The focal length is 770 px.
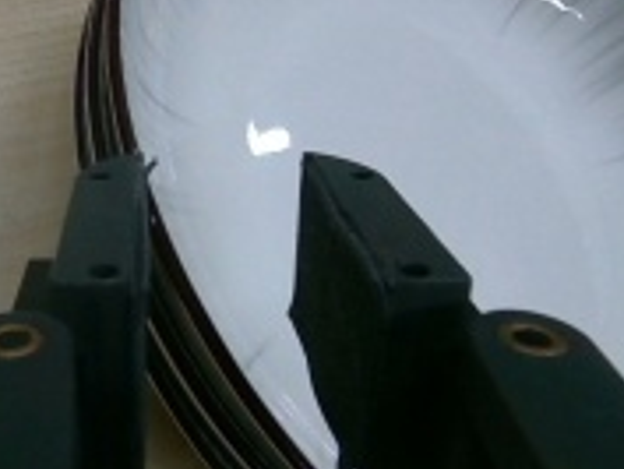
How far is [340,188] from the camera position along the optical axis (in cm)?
9.1

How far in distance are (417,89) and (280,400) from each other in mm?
104

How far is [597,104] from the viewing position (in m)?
0.229

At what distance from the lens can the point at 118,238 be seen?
0.259 feet

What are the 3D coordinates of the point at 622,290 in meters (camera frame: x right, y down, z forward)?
(0.079, 0.014, 0.220)

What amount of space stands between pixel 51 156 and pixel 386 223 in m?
0.097

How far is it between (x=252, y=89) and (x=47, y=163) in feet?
0.163

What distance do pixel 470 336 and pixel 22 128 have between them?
11.5cm

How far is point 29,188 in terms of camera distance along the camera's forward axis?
5.97 inches

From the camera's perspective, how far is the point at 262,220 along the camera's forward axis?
0.166 meters

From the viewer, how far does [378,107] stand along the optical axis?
0.200 metres

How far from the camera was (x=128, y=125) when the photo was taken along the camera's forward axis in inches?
4.02

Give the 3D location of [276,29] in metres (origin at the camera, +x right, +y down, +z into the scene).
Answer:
(-0.009, -0.049, 0.182)

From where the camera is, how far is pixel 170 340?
0.095 m

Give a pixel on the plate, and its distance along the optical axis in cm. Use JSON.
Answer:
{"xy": [477, 100], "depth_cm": 22.0}

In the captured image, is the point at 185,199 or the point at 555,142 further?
the point at 555,142

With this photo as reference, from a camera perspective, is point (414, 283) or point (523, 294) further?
point (523, 294)

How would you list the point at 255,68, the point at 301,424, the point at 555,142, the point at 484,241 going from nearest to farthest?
the point at 301,424 → the point at 255,68 → the point at 484,241 → the point at 555,142
